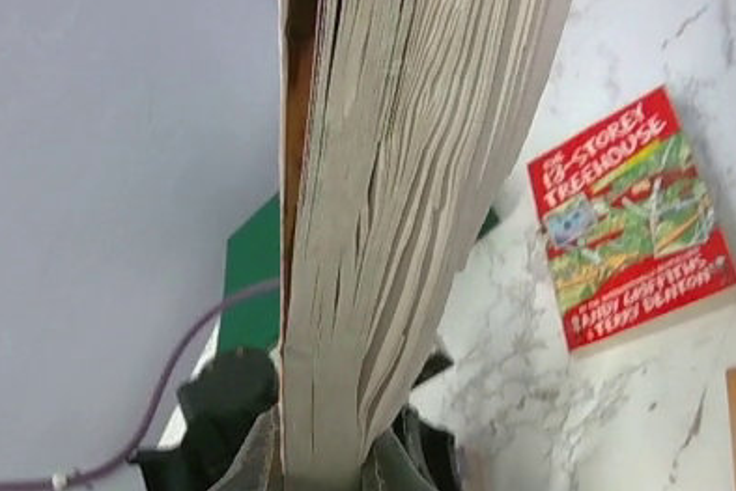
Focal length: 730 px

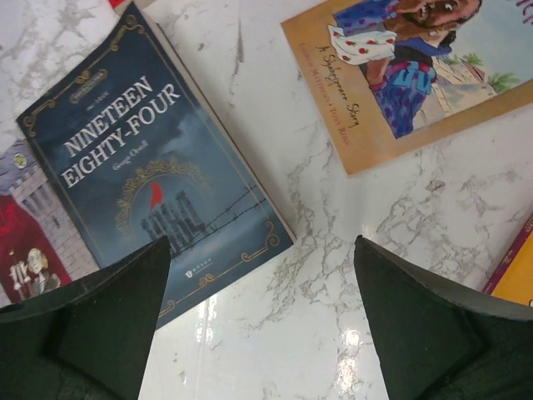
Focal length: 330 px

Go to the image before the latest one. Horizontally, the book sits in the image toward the right.
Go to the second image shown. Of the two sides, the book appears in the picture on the left.
